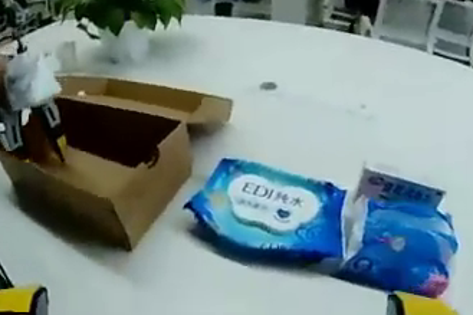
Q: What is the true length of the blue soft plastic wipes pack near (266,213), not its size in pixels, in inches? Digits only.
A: 7
